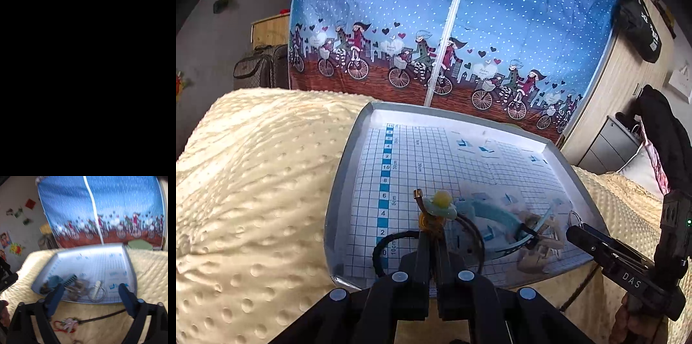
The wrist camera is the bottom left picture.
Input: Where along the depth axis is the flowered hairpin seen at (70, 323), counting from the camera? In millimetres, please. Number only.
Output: 143
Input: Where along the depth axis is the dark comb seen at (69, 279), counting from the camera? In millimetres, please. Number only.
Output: 201
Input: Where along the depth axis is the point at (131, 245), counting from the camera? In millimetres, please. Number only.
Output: 660
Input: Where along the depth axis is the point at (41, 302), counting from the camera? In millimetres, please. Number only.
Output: 65
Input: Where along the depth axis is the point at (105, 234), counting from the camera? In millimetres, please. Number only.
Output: 815
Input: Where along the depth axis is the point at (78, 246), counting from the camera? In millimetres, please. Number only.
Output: 1102
